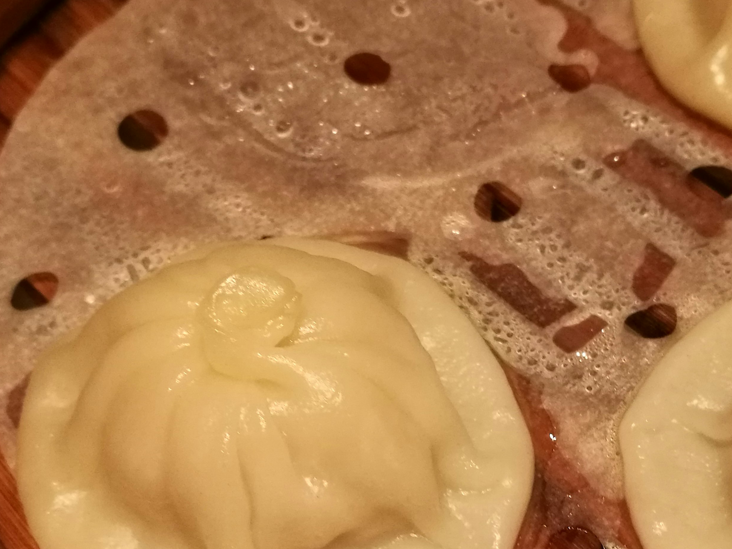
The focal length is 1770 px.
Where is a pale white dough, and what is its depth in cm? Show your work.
Location: (276, 463)
Opposite edges: (16, 468), (532, 463)
Span in pixels = √((532 − 16)² + (468 − 463)²) = 516 px
Real span ≈ 6.3 cm
Depth = focal length × real span ÷ span in pixels = 1770 × 6.3 ÷ 516 = 21.6 cm
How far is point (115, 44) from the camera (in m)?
0.264
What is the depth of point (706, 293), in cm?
24.5
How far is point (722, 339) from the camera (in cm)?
23.7
